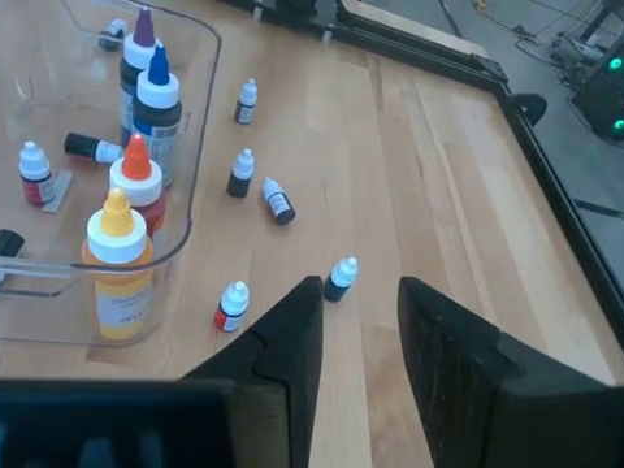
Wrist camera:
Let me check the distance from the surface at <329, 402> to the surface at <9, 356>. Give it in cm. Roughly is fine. 19
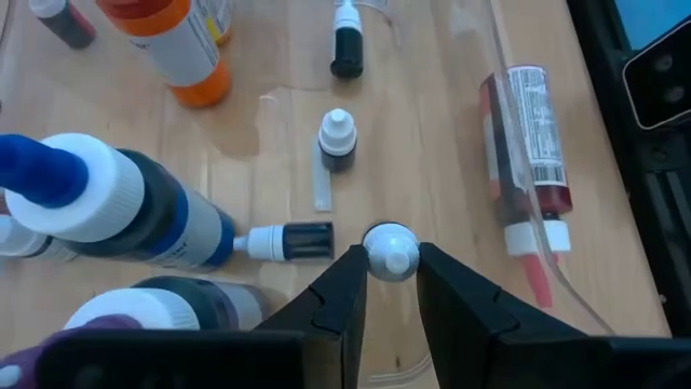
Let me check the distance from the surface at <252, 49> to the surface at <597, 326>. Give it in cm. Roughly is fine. 25
